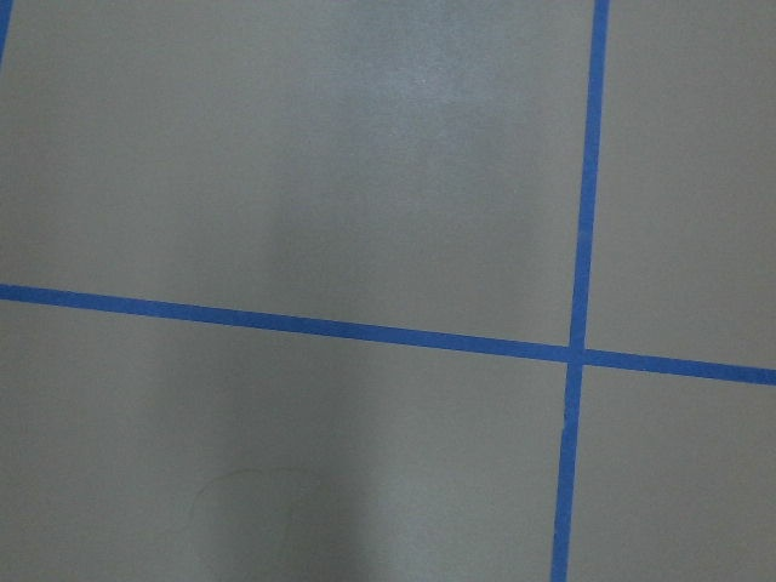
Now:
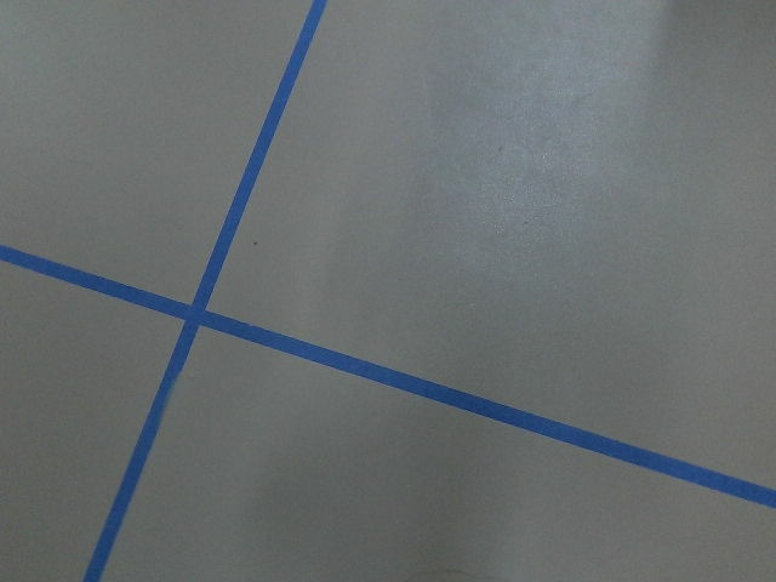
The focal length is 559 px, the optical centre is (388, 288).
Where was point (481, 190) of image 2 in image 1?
[285, 113]
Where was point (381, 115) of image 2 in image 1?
[175, 45]
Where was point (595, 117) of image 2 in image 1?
[390, 26]
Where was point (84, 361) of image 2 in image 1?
out of view
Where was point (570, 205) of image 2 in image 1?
[372, 118]
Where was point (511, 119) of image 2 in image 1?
[307, 36]
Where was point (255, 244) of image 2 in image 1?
[61, 192]
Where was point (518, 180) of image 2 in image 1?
[319, 98]
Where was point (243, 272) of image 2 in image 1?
[52, 222]
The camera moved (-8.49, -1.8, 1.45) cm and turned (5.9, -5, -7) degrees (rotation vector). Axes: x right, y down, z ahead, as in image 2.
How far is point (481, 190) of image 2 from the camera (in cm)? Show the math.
In image 1: (285, 113)
Lens distortion: small
Without the rotation = (285, 113) rotated by (-5.9, 5, 7) degrees = (354, 168)
Shift in x = 354 - 481 = -127 px
Pixels from centre = 354 - 388 = -34 px
Depth = (focal length * move right - pixels from centre * move ahead) / shift = (559 * (-8.49) - (-34) * 1.45) / (-127) = (-4745.91 - (-49.3)) / (-127) = -4696.61 / (-127) = 37.0 cm
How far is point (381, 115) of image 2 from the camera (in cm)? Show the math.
In image 1: (175, 45)
Lens distortion: small
Without the rotation = (175, 45) rotated by (-5.9, 5, 7) degrees = (262, 97)
Shift in x = 262 - 381 = -119 px
Pixels from centre = 262 - 388 = -126 px
Depth = (focal length * move right - pixels from centre * move ahead) / shift = (559 * (-8.49) - (-126) * 1.45) / (-119) = (-4745.91 - (-182.7)) / (-119) = -4563.21 / (-119) = 38.3 cm
